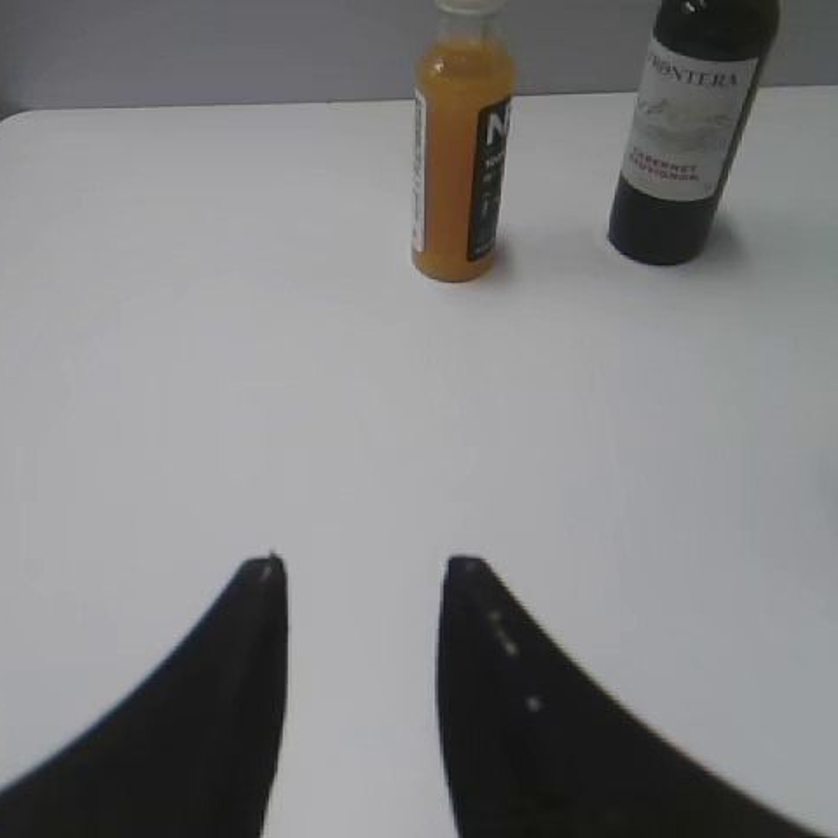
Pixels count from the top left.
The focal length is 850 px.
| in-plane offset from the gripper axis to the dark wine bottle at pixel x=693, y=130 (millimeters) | 176 to the right, 45 up |
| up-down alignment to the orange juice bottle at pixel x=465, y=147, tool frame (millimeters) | 37 up |
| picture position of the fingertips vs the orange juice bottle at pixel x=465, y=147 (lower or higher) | lower |
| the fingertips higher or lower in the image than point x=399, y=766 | higher |
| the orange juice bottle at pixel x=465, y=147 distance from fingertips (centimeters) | 37 |
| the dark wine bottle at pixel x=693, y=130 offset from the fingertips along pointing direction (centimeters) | 37 |
